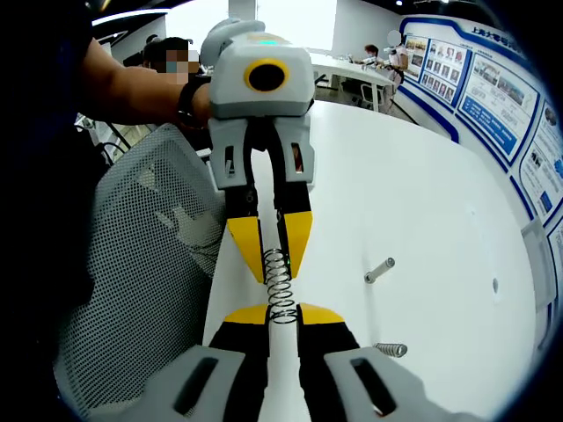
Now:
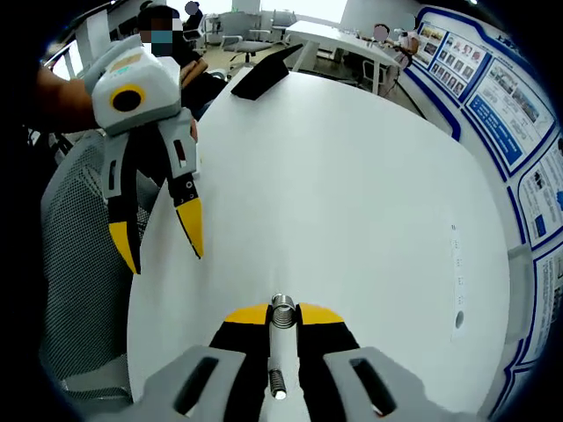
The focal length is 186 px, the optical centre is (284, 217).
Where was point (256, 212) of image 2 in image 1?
[333, 208]
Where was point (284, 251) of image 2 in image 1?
[363, 235]
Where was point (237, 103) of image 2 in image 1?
hidden
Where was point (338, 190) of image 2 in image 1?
[386, 189]
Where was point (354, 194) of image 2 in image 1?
[397, 192]
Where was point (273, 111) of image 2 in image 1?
[316, 132]
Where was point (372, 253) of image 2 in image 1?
[422, 233]
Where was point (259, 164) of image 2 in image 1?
[323, 173]
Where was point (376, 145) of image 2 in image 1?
[400, 155]
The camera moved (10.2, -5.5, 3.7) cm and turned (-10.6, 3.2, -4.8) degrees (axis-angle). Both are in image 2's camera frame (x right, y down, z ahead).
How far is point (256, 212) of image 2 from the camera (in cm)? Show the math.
Match in image 1: (333, 208)
Lens distortion: small
With the camera's turn undone = (333, 208) rotated by (10.6, -3.2, 4.8) degrees = (325, 177)
Parallax in x = 325 − 256 = 69 px
Pixels from centre = 325 − 284 = 41 px
Depth = (focal length × move right − pixels from centre × move ahead) ÷ parallax = (186 × 10.2 − 41 × 3.7) ÷ 69 = (1897.2 − 151.7) ÷ 69 = 1745.5 ÷ 69 = 25.3 cm
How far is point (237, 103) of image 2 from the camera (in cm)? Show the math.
Match in image 1: hidden, so can't triangulate
Estimated depth ≈ 35.3 cm
